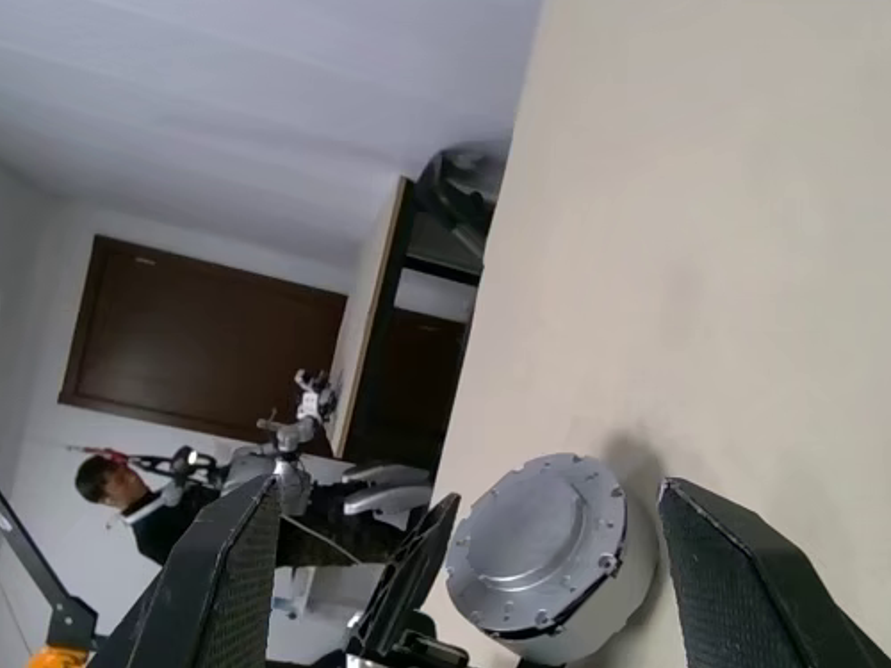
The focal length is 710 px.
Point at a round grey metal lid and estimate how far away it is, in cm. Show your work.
Position in the image: (539, 538)
Opposite edges: (459, 608), (614, 476)
Size in pixels = √((614 − 459)² + (608 − 476)²) = 204 px
Real size ≈ 8.9 cm
Distance = focal length × real size / size in pixels = 710 × 8.9 / 204 = 31.0 cm
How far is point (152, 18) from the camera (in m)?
1.047
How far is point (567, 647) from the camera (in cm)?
28.6
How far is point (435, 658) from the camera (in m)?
0.299
